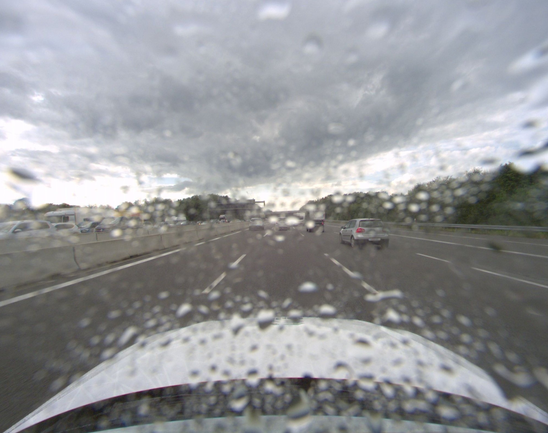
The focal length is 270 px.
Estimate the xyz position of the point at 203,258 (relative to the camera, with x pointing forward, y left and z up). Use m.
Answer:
(10.48, 2.75, -1.63)

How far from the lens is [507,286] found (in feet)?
18.2

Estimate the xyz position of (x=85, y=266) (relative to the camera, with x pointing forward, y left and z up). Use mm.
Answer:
(8596, 6050, -1594)

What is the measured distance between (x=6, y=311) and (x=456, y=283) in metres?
9.04

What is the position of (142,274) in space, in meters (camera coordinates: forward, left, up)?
(7.51, 3.68, -1.62)

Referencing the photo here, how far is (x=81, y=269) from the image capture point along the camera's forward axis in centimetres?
850

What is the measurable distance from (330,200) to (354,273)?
1871 inches

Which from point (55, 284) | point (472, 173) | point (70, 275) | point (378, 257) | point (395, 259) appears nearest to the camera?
point (55, 284)

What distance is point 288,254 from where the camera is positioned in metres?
11.1

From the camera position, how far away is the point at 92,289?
6069mm

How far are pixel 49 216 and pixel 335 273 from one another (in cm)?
3895

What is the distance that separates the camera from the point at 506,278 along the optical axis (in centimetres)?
625

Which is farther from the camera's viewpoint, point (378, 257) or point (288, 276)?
point (378, 257)

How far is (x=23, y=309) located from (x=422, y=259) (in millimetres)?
10735

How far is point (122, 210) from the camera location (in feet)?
146

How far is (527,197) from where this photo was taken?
1163 inches

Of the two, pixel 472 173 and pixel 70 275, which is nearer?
pixel 70 275

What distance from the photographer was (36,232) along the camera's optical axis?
1434 cm

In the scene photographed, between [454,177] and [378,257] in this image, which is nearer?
[378,257]

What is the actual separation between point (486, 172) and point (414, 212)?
14051 millimetres

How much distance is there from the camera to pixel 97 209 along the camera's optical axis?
127ft

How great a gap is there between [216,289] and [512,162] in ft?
151

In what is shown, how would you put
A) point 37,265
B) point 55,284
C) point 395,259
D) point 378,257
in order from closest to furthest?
point 55,284
point 37,265
point 395,259
point 378,257
